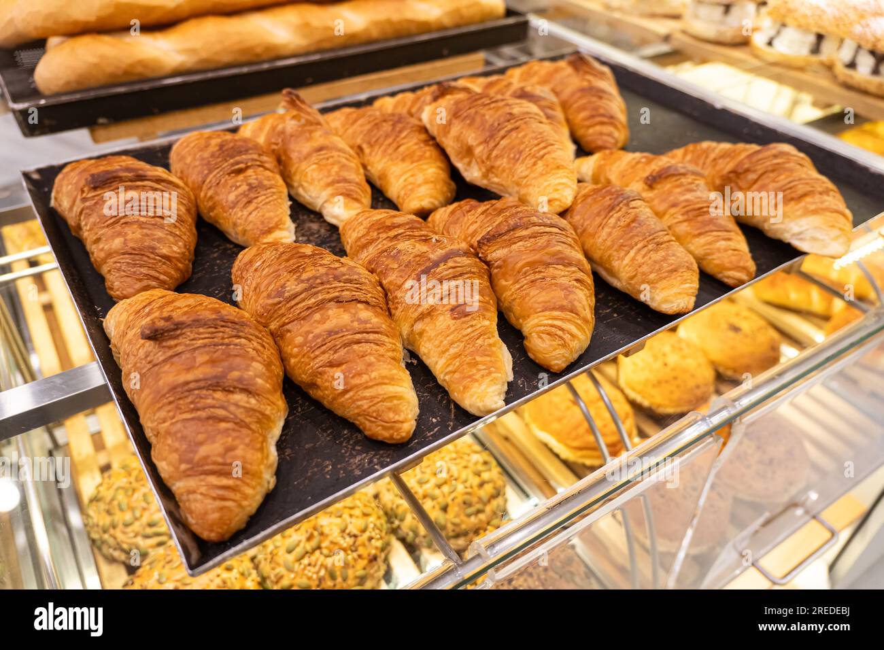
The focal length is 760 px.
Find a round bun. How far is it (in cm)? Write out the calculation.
Position in the image: (177, 576)
Endpoints: (135, 572), (257, 576)
Apparent size = sqrt((257 - 135)^2 + (576 - 572)^2) = 122 px
True size ≈ 8.7 cm
Distance from the camera = focal length * true size / apparent size = 760 * 8.7 / 122 = 54.2 cm
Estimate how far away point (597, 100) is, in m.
0.735
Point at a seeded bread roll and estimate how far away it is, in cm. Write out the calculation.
Position in the image: (329, 549)
Endpoints: (258, 571), (387, 531)
Apparent size = sqrt((387 - 258)^2 + (571 - 531)^2) = 135 px
True size ≈ 9.8 cm
Distance from the camera = focal length * true size / apparent size = 760 * 9.8 / 135 = 55.2 cm
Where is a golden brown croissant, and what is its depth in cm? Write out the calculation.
Position in the image: (203, 402)
Endpoints: (162, 289), (244, 524)
Apparent size = sqrt((244 - 162)^2 + (524 - 289)^2) = 249 px
True size ≈ 14.9 cm
Distance from the camera = focal length * true size / apparent size = 760 * 14.9 / 249 = 45.5 cm
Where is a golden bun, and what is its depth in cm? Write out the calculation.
Position in the image: (573, 423)
Endpoints: (521, 415), (636, 426)
Apparent size = sqrt((636 - 521)^2 + (426 - 415)^2) = 116 px
True size ≈ 9.8 cm
Distance from the camera = focal length * true size / apparent size = 760 * 9.8 / 116 = 64.2 cm
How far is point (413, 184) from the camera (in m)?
0.647
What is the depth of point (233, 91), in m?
0.815
